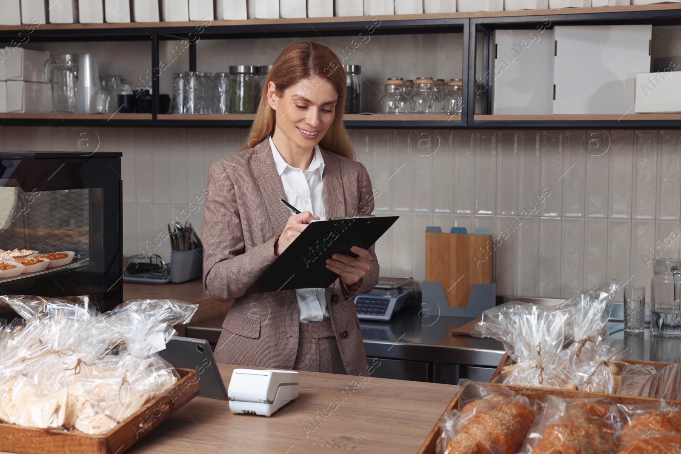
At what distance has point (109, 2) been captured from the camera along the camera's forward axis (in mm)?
2682

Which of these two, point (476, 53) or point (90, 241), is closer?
point (90, 241)

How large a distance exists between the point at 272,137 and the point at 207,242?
1.12 feet

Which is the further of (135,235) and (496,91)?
(135,235)

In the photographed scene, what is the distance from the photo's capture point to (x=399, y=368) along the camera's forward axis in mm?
2158

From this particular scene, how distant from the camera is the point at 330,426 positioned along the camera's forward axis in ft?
3.43

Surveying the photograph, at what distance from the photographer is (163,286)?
275 centimetres

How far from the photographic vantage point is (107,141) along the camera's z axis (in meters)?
3.10

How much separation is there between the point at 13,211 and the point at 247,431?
835mm

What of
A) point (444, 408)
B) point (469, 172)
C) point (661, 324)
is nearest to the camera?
point (444, 408)

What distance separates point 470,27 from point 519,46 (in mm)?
198

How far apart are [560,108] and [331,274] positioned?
4.01ft

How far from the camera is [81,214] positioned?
163 cm

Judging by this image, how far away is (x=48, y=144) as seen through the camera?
315cm

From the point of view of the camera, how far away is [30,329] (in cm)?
106

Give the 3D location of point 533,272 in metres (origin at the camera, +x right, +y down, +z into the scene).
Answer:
(0.78, 0.19, 2.59)

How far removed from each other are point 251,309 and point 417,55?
1.49 metres

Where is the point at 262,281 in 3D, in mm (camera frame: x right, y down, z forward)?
(-174, 122, 1437)

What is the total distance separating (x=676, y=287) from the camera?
87.0 inches

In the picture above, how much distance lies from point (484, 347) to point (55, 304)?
1.39 m

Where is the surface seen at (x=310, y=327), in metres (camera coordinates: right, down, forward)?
(-0.07, 0.25, 1.61)

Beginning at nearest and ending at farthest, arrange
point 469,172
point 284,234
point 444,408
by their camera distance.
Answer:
point 444,408 → point 284,234 → point 469,172

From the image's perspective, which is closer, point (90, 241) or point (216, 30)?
point (90, 241)
